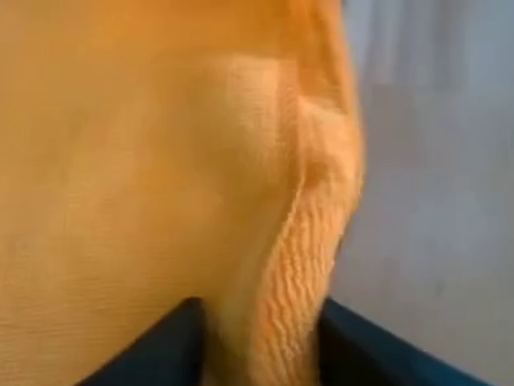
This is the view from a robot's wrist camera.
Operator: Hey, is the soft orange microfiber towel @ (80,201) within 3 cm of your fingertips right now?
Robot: Nope
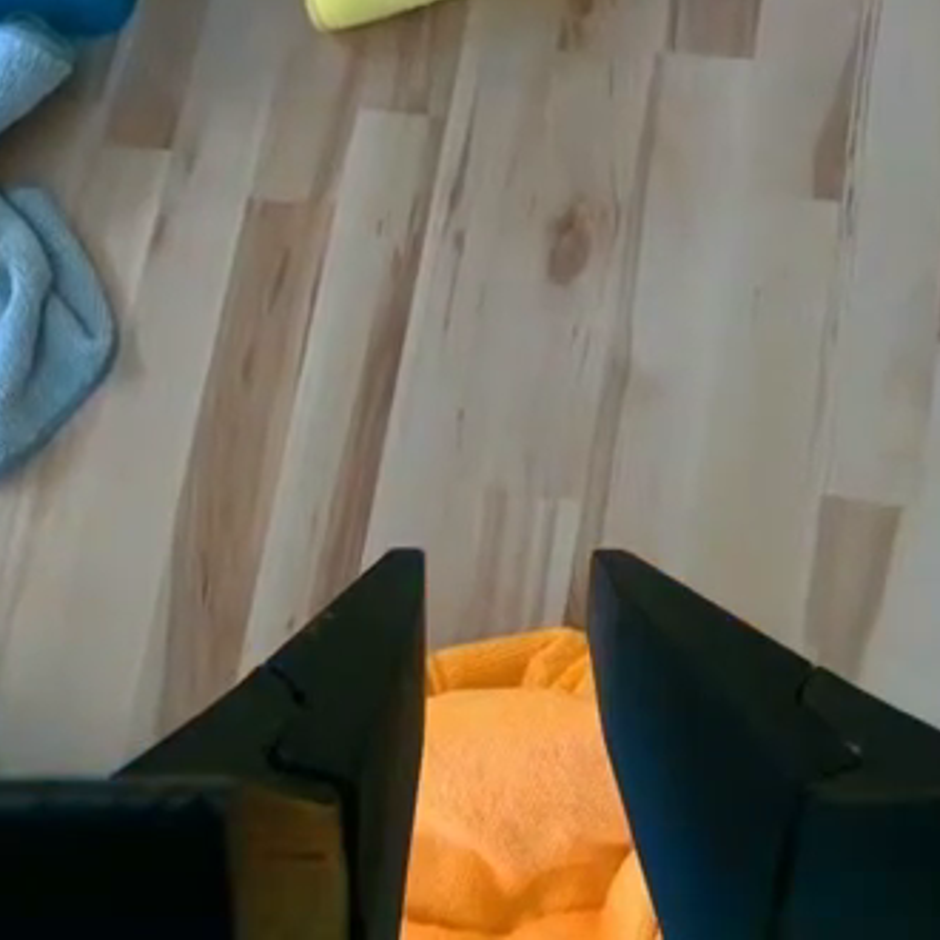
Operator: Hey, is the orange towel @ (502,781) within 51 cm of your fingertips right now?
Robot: Yep
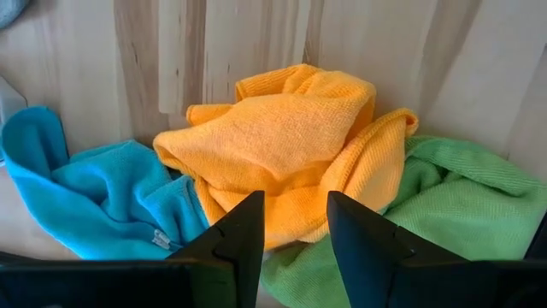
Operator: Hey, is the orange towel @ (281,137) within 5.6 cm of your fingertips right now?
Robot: Nope
